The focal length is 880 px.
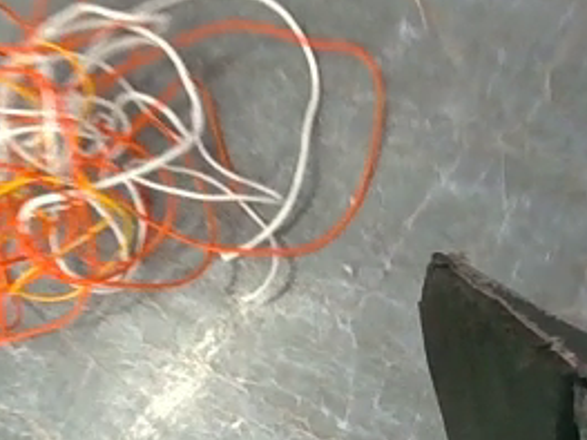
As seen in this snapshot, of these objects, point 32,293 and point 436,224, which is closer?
point 436,224

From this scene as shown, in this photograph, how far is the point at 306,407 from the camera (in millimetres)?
332

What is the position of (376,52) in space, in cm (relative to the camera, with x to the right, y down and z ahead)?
(3.1, -6.5, 34.2)

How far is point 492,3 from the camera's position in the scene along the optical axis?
33.2cm

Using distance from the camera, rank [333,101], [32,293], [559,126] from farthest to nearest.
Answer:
1. [32,293]
2. [333,101]
3. [559,126]

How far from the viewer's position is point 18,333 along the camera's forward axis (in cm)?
36.9

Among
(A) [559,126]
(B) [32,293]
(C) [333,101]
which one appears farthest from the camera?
(B) [32,293]

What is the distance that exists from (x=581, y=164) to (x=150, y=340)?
0.176 meters

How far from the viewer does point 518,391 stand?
0.112m

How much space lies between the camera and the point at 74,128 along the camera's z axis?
35.8cm

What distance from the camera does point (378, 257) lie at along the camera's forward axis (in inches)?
13.06

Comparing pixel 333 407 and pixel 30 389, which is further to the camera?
pixel 30 389

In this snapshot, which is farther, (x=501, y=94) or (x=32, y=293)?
(x=32, y=293)

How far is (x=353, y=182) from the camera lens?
338mm

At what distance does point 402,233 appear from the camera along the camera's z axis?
33.0 centimetres

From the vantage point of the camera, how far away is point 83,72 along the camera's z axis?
0.362 metres

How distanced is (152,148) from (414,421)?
0.149m

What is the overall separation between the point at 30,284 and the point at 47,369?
37 mm

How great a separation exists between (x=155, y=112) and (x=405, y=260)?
12.1 centimetres

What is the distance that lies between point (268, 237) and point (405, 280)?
5.5cm

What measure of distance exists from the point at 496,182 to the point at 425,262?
0.039m

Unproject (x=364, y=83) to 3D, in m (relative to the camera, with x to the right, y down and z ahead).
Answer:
(0.027, -0.053, 0.342)

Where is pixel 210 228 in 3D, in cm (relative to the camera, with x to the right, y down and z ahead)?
(-3.4, 0.3, 35.1)
